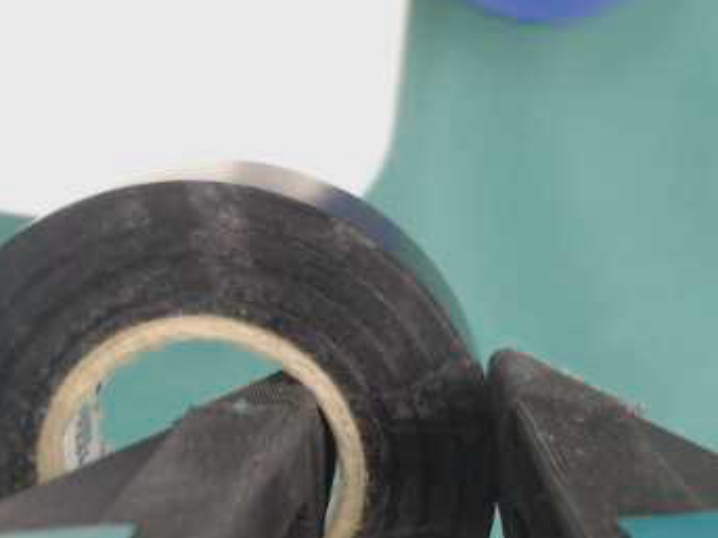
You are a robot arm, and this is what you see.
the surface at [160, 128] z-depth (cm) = 34.7
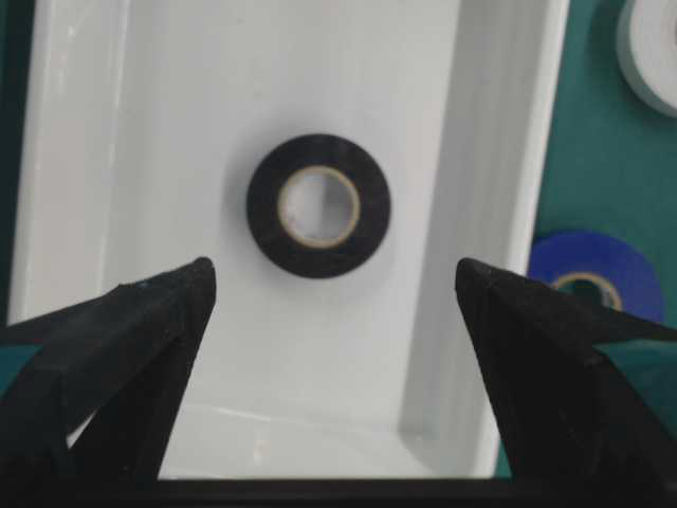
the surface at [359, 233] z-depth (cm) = 30.8
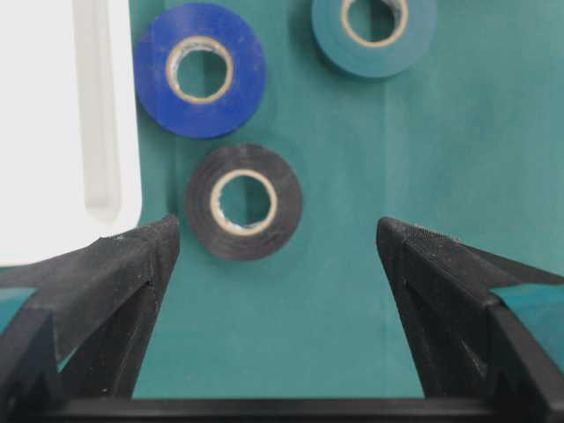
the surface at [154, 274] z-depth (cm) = 14.2
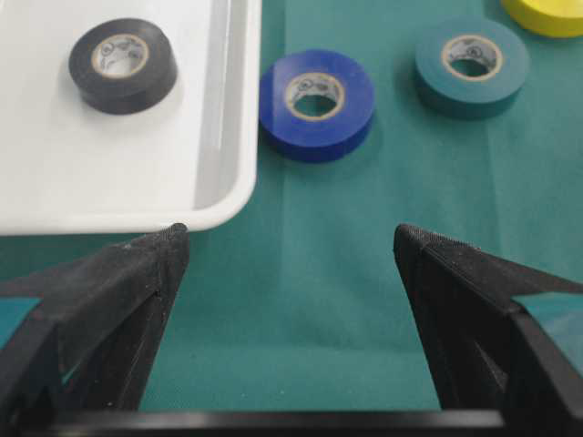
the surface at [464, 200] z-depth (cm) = 34.0
